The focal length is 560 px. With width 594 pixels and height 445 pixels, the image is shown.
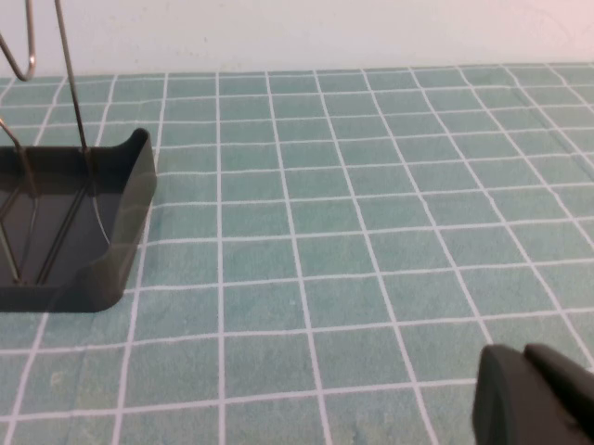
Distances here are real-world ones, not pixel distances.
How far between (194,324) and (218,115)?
0.241 m

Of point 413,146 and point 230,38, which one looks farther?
point 230,38

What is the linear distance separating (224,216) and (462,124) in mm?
236

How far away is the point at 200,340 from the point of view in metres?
0.303

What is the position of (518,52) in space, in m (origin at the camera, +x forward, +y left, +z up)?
(0.592, -0.232, 0.191)

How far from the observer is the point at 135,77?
1.796 feet

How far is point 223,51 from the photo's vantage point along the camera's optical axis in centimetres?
56.1

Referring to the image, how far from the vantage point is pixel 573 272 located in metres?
0.350

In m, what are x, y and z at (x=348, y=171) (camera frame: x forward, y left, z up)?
(0.432, -0.041, 0.049)

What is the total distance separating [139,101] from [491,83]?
33.6 cm

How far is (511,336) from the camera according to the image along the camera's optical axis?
31.0 cm

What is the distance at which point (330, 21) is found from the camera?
1.806 feet

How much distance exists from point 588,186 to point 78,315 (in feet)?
1.196

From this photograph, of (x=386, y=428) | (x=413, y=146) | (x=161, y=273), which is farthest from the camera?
(x=413, y=146)

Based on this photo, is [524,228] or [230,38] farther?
[230,38]

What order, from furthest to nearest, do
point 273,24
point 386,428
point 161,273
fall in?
point 273,24
point 161,273
point 386,428

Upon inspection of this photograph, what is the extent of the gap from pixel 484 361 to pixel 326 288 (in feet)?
0.734

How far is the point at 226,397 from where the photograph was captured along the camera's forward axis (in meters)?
0.277

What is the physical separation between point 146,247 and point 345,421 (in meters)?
0.170

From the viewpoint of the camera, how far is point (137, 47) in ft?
1.808

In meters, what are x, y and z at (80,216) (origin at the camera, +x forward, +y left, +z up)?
(0.382, 0.145, 0.012)

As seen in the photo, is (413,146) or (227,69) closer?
(413,146)

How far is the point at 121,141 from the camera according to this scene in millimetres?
458
